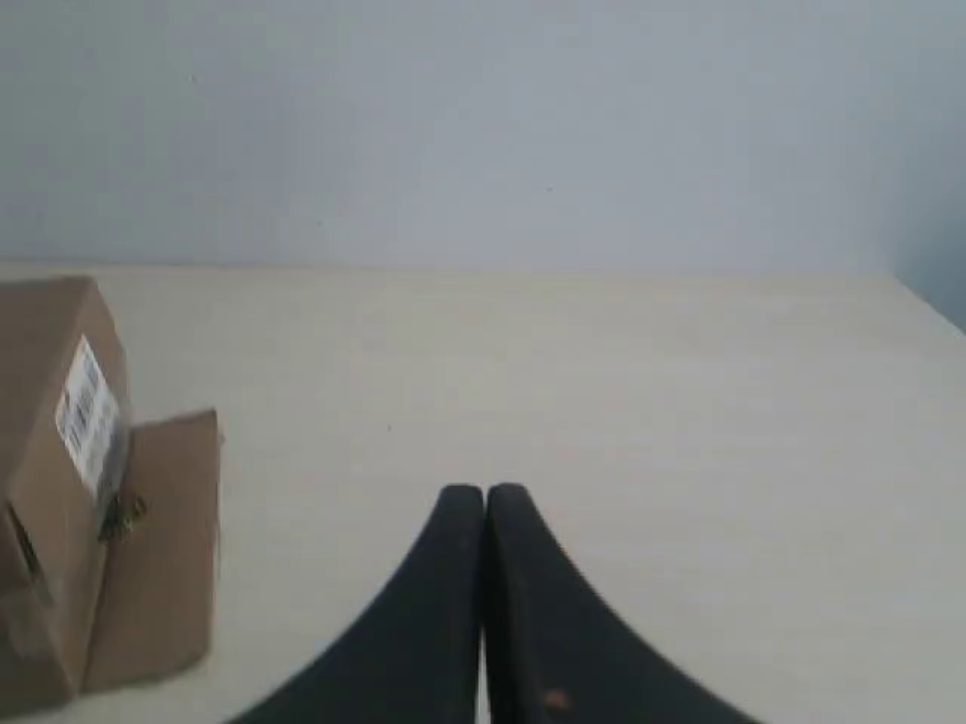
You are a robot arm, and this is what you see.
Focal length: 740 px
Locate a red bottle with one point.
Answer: No red bottle in view.
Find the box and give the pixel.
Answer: (62, 453)
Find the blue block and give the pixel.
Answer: Blue block not visible.
